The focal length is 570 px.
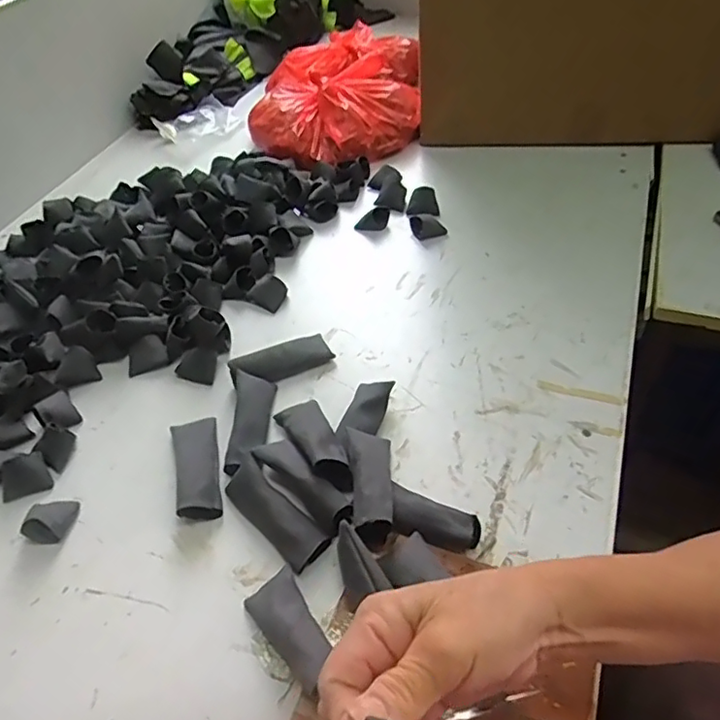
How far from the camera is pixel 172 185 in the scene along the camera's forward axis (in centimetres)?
76.6

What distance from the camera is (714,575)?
28.2 centimetres

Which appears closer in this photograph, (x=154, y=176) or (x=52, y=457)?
(x=52, y=457)

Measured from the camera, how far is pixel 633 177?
0.77m

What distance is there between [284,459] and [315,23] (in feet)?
3.29

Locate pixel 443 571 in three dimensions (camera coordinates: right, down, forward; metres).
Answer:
(0.062, 0.155, 0.423)

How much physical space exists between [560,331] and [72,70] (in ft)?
2.80

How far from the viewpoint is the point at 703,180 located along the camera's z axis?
2.476ft

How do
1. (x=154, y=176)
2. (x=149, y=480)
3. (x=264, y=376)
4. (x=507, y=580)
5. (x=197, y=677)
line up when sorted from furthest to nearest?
(x=154, y=176), (x=264, y=376), (x=149, y=480), (x=197, y=677), (x=507, y=580)

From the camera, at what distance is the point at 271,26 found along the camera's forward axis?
3.649ft

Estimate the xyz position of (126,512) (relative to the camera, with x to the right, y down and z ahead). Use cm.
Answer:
(-20.6, 13.5, 50.6)

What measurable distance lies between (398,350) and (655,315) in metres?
0.28

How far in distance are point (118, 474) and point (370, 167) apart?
0.57 meters

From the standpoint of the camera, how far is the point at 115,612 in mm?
447

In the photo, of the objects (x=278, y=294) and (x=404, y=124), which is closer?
(x=278, y=294)

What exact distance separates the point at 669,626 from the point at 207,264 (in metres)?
0.58

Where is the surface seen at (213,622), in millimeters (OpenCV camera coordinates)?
(-111, 199, 435)

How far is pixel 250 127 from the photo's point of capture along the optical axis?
919 millimetres

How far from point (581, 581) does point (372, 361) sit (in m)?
0.35

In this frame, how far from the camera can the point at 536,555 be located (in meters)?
0.45

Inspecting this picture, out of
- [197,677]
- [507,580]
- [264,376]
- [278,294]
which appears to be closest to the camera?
[507,580]

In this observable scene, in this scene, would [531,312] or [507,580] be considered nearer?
[507,580]

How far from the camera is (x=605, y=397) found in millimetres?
545
